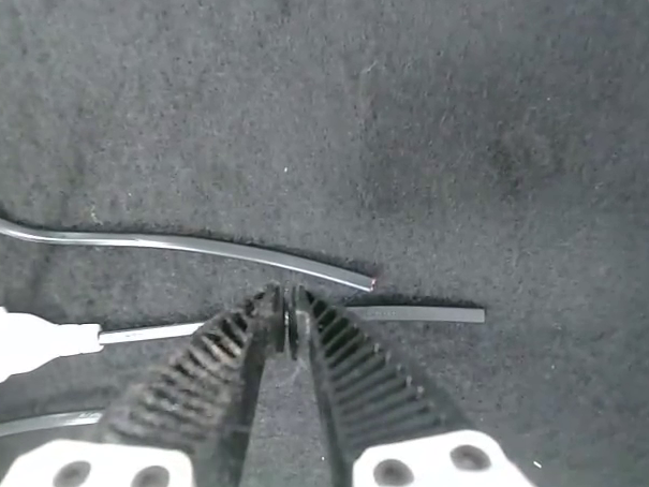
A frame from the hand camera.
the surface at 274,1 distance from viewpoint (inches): 5.3
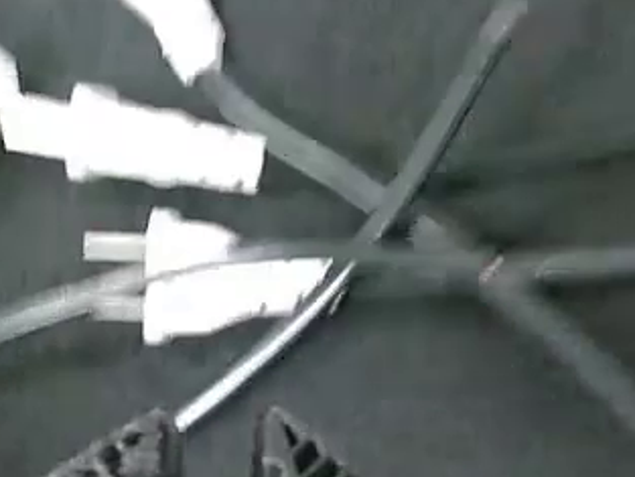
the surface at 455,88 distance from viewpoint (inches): 7.1
